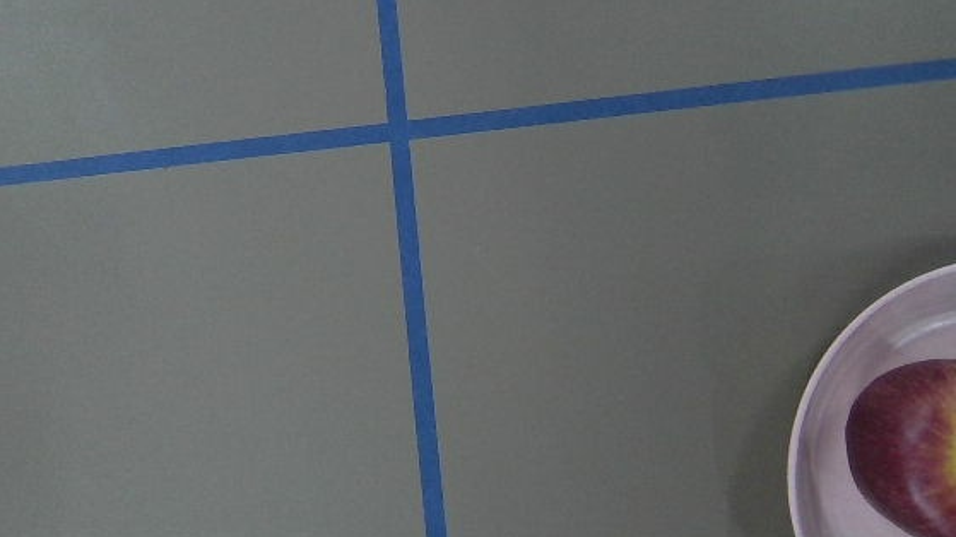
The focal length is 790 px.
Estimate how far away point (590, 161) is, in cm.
39.4
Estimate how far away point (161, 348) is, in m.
0.406
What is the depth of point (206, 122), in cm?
41.5
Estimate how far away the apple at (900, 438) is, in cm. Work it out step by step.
Actual size ~ 6.3 cm
Endpoints: (900, 368), (900, 527)
Size in the image = 527 - 368 = 159 px
Distance = focal length * actual size / size in the image = 790 * 6.3 / 159 = 31.3 cm
